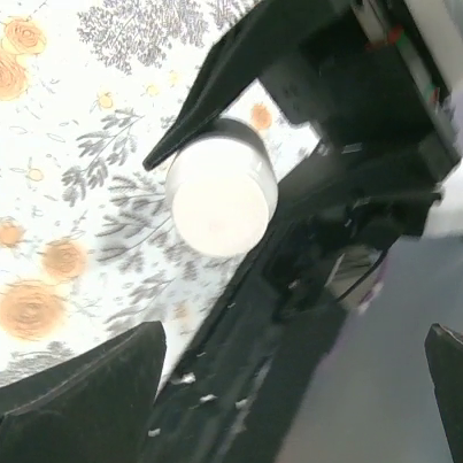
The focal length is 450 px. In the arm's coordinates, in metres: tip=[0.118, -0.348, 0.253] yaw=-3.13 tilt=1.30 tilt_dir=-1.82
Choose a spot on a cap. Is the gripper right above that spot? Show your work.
Cap: at (221, 198)
Spot straight below the gripper: (69, 381)
Error right in the picture ≈ -0.014 m (measured in the arm's xy plane; from this camera angle, the point appears right of the landing spot)
Error up in the picture ≈ 0.056 m
Picture right, in the arm's axes = (cos(yaw), sin(yaw)) = (cos(-3.13), sin(-3.13)) = (-1.000, -0.012)
Picture up, in the arm's axes = (-sin(yaw), cos(yaw)) = (0.012, -1.000)
Move = error right × picture right + error up × picture up = -0.014 × (-1.000, -0.012) + 0.056 × (0.012, -1.000) = (0.015, -0.056) m
New position = tip + move = (0.118, -0.348) + (0.015, -0.056) = (0.133, -0.404) m
Length of the move = √(0.015² + (-0.056)²) = 0.058 m
Lined up (within 0.02 m)? 0.058 ≥ 0.02, so no
